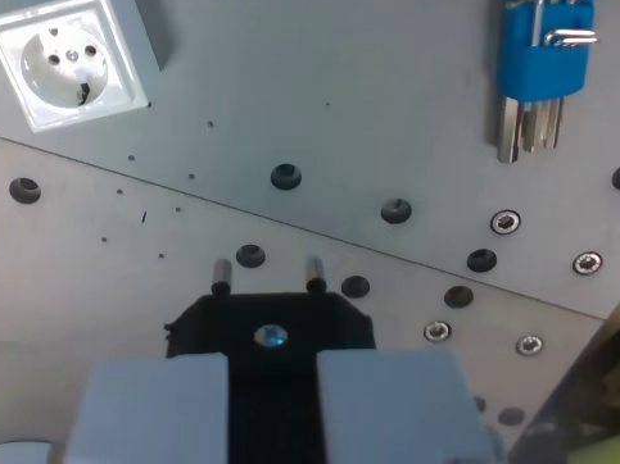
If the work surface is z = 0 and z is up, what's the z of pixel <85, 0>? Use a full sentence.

Relative to the work surface, the height of pixel <85, 0> is 4.7 centimeters.

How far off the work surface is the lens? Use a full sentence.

The lens's height over the work surface is 39.4 centimeters.

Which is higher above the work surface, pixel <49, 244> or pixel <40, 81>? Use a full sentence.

The one that's higher is pixel <40, 81>.

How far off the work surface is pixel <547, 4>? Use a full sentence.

Measured up from the work surface, pixel <547, 4> is at 1.8 centimeters.

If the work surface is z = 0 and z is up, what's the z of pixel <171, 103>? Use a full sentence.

Relative to the work surface, the height of pixel <171, 103> is 0.0 centimeters.

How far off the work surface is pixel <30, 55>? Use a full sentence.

Pixel <30, 55> is 4.4 centimeters above the work surface.

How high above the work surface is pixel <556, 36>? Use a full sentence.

Pixel <556, 36> is 2.0 centimeters above the work surface.

